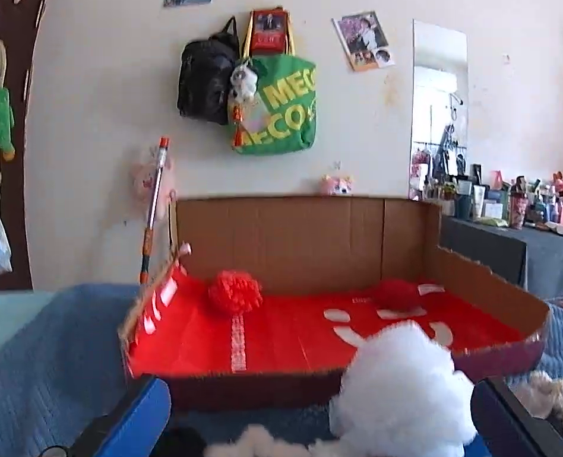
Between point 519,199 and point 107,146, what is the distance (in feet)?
5.572

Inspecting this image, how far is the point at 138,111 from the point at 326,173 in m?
0.829

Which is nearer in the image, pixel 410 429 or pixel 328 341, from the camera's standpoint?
pixel 410 429

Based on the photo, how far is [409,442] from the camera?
6.00 inches

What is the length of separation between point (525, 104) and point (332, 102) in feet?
3.475

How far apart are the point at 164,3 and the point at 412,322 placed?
159.9 cm

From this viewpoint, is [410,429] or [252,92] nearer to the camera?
[410,429]

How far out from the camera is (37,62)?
130.3 cm

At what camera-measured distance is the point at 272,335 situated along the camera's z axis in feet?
1.218

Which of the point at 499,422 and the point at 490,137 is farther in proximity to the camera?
the point at 490,137

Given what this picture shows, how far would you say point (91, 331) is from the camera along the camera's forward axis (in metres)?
0.363

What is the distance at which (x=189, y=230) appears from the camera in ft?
1.553

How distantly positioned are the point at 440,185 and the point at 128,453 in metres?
1.672

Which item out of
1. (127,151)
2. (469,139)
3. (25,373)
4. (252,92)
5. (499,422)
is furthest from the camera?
(469,139)

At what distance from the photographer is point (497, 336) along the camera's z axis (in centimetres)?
32.1

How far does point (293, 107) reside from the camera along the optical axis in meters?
1.298

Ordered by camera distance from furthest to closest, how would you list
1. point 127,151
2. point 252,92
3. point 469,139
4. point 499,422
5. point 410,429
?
point 469,139 > point 127,151 > point 252,92 > point 410,429 > point 499,422

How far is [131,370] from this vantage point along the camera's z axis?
22.4 centimetres

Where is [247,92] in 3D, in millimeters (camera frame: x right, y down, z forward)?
(-125, -484, 1243)

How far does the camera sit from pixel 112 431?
0.237 ft

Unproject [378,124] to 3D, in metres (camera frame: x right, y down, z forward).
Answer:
(0.405, -0.456, 1.496)

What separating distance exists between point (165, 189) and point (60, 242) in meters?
0.579

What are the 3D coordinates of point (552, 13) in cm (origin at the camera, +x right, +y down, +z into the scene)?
(154.7, -138.0, 147.3)
